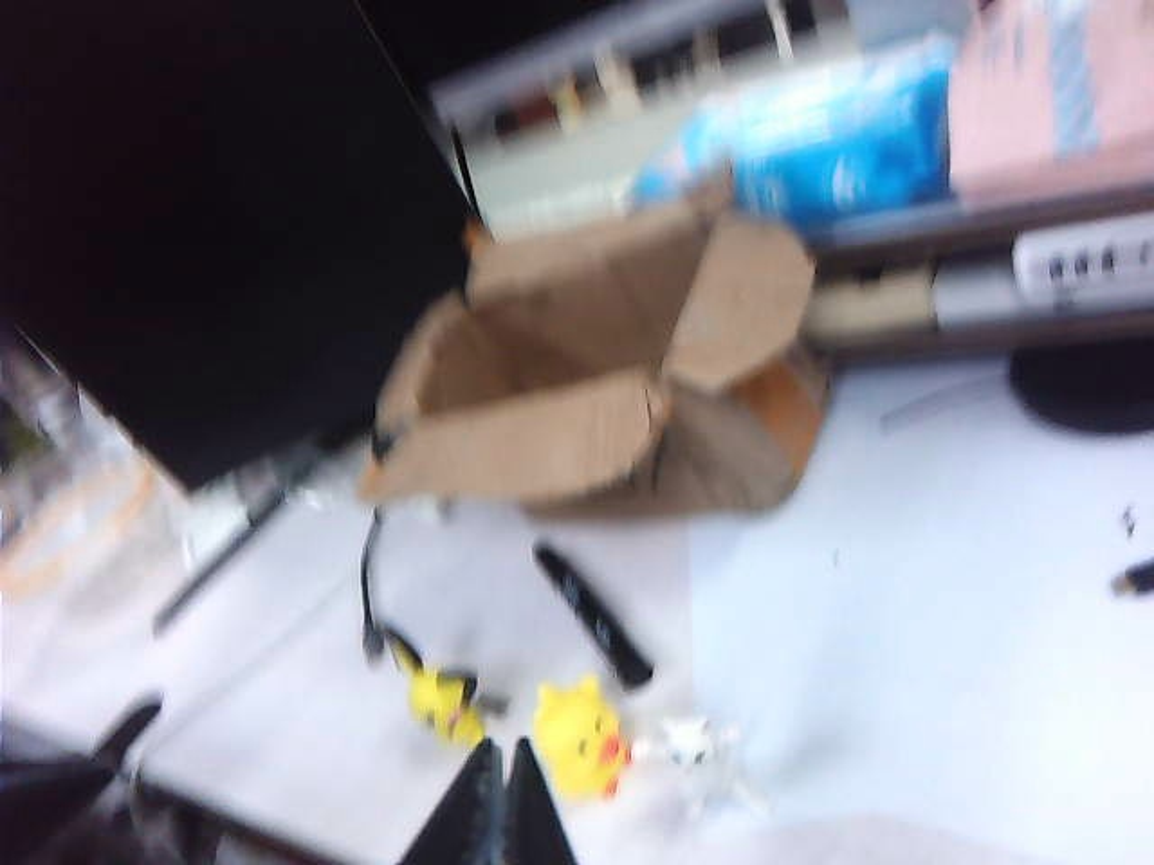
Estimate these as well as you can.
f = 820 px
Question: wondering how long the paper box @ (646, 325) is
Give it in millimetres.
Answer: Estimated 260 mm.

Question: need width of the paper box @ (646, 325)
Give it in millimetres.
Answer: My estimate is 178 mm.

